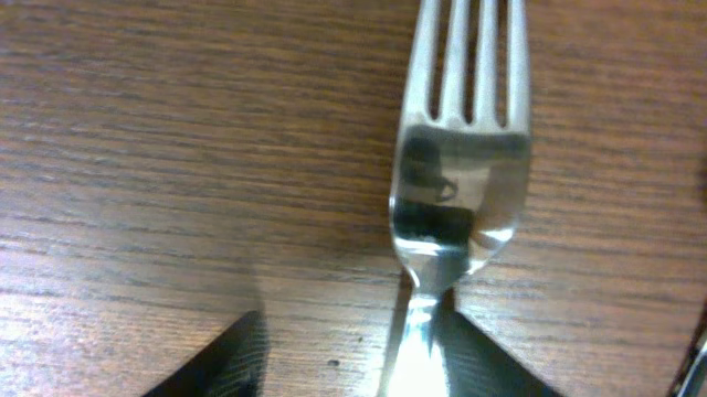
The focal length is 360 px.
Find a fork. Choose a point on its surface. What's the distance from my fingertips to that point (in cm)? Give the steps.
Where the fingertips would meet: pixel (349, 328), depth ~ 9.5 cm
Fork: pixel (462, 159), depth ~ 7.6 cm
Ahead = object depth - fingertip depth = 7.6 - 9.5 = -1.9 cm
Right of the fingertips ~ 2.4 cm
Down from the fingertips ~ -4.3 cm
Distance = sqrt(ahead**2 + right**2 + down**2) = sqrt((-1.9)**2 + 2.4**2 + (-4.3)**2) = 5.3 cm
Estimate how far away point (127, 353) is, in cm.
10.0
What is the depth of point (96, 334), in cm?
9.9
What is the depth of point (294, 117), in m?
0.083
